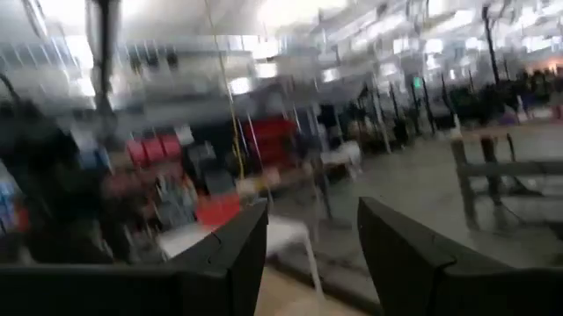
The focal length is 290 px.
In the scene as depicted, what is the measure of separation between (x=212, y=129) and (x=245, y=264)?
4185mm

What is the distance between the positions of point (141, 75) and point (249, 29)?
155.5 centimetres

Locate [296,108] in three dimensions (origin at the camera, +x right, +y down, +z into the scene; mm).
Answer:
(218, -790, 4491)

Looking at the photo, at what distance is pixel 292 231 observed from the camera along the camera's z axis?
527mm

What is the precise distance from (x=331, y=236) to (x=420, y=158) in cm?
293.0

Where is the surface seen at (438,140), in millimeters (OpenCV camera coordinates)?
(2636, -300, 4810)

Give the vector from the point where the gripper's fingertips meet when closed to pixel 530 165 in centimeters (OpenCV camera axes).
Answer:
(174.9, 3.1, 190.1)

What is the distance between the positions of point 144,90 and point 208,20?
4.122 feet

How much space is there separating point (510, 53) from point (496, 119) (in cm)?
241.2

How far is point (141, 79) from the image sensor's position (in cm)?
375.4

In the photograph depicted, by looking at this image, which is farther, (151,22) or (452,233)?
(151,22)

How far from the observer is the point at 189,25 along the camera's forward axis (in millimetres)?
3492

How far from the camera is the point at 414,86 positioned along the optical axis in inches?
179.90

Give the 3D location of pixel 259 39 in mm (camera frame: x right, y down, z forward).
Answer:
(-345, -1722, 4092)

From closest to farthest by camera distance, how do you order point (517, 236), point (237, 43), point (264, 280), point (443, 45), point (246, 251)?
point (246, 251), point (264, 280), point (517, 236), point (237, 43), point (443, 45)

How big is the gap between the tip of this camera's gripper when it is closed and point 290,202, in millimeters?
4166

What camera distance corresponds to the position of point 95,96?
3.387 metres

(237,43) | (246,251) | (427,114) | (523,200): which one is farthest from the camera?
(427,114)

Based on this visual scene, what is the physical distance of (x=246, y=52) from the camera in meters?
4.126

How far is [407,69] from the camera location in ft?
14.728

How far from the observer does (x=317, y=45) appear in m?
4.330

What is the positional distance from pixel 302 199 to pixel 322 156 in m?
0.879

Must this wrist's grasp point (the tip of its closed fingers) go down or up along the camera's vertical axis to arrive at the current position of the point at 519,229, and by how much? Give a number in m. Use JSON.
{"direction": "down", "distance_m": 0.533}

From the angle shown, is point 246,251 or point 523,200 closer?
point 246,251

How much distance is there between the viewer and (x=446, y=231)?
2.395 m

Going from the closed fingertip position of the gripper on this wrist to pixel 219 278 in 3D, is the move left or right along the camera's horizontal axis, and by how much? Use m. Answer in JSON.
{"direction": "left", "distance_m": 0.022}

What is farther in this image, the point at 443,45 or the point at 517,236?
the point at 443,45
